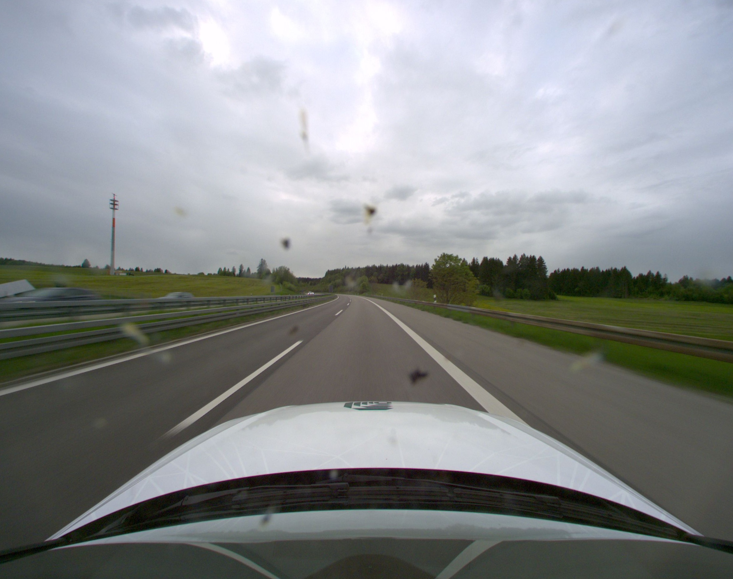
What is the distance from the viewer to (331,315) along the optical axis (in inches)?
761

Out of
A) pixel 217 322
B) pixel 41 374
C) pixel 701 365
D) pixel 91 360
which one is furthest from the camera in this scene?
pixel 217 322

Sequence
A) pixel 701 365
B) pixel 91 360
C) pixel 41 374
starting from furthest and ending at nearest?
pixel 91 360
pixel 41 374
pixel 701 365

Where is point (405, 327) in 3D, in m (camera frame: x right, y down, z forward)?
(1.64, 1.59, 12.42)

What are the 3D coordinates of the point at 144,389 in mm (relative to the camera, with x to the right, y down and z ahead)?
(-3638, 1628, 4738)

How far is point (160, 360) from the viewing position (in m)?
6.94

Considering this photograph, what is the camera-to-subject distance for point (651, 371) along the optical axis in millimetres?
5145

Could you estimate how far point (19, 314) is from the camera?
8.02 m

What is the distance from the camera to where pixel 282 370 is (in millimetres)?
5728

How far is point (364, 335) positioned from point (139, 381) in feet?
21.1

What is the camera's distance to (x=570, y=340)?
25.2ft

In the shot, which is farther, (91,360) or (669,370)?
(91,360)

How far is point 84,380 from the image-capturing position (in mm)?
5288

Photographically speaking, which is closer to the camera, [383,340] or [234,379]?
[234,379]

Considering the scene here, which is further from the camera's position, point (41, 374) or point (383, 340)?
point (383, 340)

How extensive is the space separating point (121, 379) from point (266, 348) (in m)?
3.23

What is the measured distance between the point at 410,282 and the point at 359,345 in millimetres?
58839

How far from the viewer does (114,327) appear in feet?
25.6

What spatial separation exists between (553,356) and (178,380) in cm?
779

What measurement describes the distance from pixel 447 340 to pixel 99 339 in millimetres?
9419

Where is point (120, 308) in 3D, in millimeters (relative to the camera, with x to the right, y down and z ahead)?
(-9671, 723, 11361)

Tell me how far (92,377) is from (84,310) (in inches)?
249

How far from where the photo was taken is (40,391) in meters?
4.69
